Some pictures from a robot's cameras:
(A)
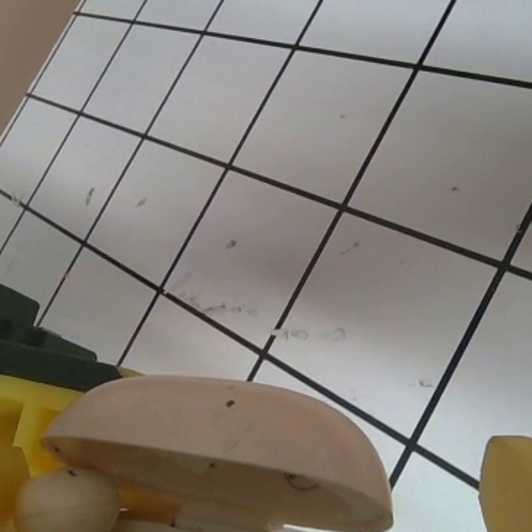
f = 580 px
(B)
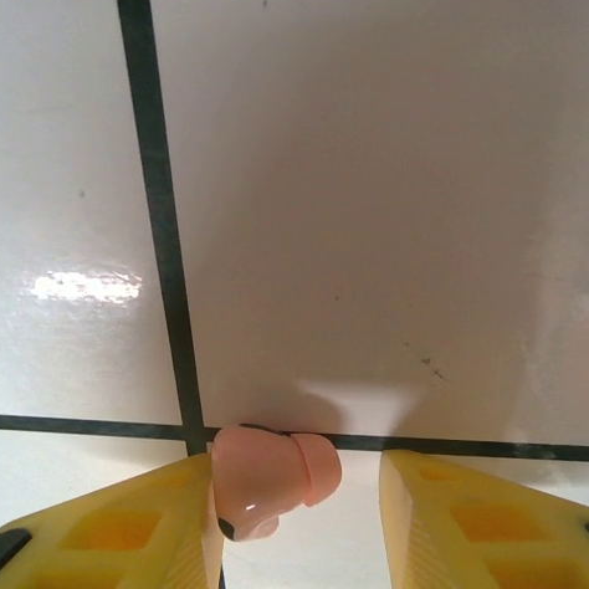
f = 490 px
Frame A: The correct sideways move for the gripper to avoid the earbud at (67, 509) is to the right.
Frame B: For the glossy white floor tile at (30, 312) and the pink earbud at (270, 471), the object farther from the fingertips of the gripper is the glossy white floor tile.
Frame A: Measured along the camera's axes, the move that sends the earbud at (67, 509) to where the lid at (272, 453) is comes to 0.027m right, 0.010m up and 0.009m back.
